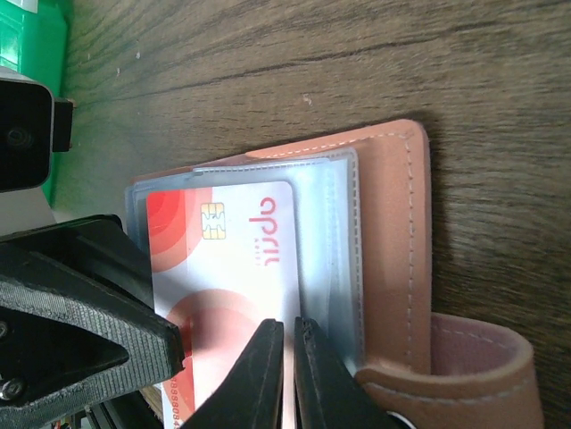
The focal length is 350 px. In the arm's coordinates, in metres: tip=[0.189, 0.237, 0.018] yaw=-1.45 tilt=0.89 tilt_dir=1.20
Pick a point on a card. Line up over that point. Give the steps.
Card: at (223, 240)
Spot straight below the gripper: (291, 339)
Gap right in the picture ~ -0.022 m
Gap up in the picture ~ 0.026 m
Picture right, in the arm's axes = (cos(yaw), sin(yaw)) = (cos(-1.45), sin(-1.45)) = (0.121, -0.993)
Picture up, in the arm's axes = (-sin(yaw), cos(yaw)) = (0.993, 0.121)
Move = gap right * picture right + gap up * picture up = -0.022 * (0.121, -0.993) + 0.026 * (0.993, 0.121) = (0.023, 0.025) m
New position = tip + move = (0.189, 0.237) + (0.023, 0.025) = (0.212, 0.262) m
Length of the move = sqrt(0.023**2 + 0.025**2) = 0.034 m
Lined up already (within 0.02 m)? 0.034 >= 0.02, so no
